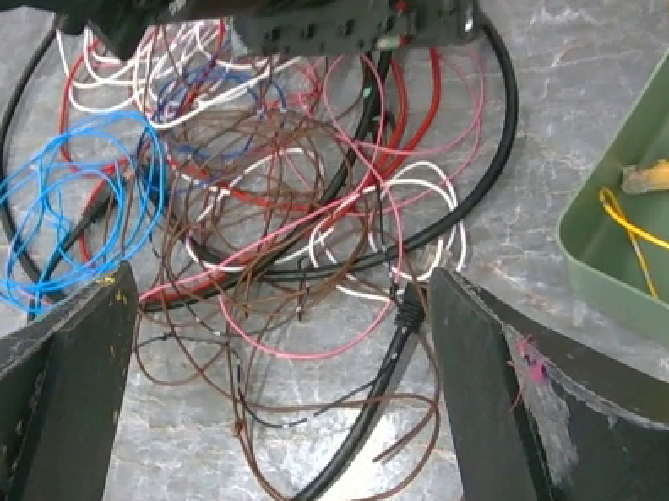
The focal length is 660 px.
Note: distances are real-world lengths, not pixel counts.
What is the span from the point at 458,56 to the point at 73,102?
28.3 cm

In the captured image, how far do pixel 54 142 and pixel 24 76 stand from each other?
0.283ft

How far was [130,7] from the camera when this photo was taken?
20.3 centimetres

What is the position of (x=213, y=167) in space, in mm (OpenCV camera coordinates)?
(-74, -51, 397)

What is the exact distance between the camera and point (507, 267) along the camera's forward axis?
0.319m

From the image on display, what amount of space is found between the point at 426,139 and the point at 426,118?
0.011m

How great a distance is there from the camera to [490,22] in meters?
0.367

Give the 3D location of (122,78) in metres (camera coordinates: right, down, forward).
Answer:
(-0.154, -0.125, 0.462)

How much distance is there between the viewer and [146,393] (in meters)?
0.364

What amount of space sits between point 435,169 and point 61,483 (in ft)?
0.907

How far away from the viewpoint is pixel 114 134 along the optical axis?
444 millimetres

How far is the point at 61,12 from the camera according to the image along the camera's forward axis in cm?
18.0

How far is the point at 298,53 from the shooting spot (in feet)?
1.020

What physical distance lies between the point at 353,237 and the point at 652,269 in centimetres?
13.9

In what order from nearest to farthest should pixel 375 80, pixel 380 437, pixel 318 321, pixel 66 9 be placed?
1. pixel 66 9
2. pixel 380 437
3. pixel 318 321
4. pixel 375 80

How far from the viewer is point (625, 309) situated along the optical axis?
10.55 inches

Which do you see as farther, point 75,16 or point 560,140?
point 560,140

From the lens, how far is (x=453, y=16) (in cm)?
28.1

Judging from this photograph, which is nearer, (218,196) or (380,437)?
(380,437)

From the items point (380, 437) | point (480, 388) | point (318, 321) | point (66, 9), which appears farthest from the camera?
point (318, 321)

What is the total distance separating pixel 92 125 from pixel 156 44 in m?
0.075

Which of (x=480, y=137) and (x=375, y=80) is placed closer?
(x=480, y=137)

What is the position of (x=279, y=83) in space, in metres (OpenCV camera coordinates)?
(-0.034, -0.104, 0.403)
